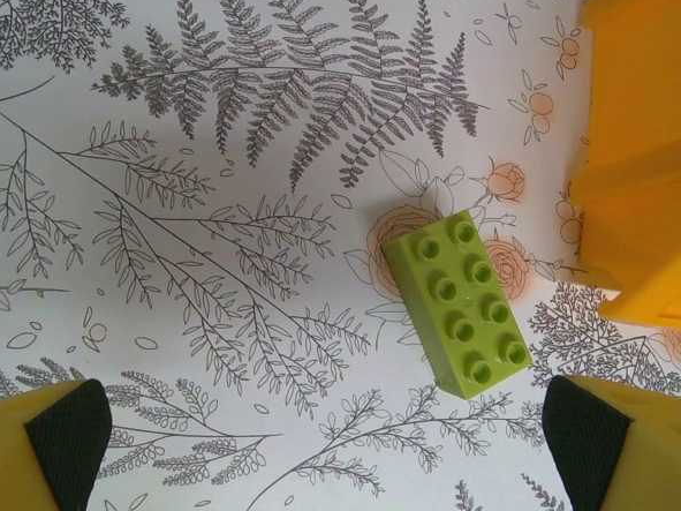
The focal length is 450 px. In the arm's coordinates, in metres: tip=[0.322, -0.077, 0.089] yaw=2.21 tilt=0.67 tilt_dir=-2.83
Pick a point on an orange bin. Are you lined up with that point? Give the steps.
Orange bin: pixel (635, 129)
Going straight down, the gripper lands at: (273, 364)
Offset right in the picture ≈ 0.147 m
Offset up in the picture ≈ 0.092 m
Picture right, in the arm's axes = (cos(yaw), sin(yaw)) = (cos(2.21), sin(2.21)) = (-0.597, 0.803)
Picture up, in the arm's axes = (-sin(yaw), cos(yaw)) = (-0.803, -0.597)
Move = offset right × picture right + offset up × picture up = 0.147 × (-0.597, 0.803) + 0.092 × (-0.803, -0.597) = (-0.162, 0.063) m
Goal = tip + move = (0.322, -0.077) + (-0.162, 0.063) = (0.160, -0.014) m
Distance to move = √((-0.162)² + 0.063²) = 0.174 m
Lined up (within 0.02 m)? 0.174 ≥ 0.02, so no
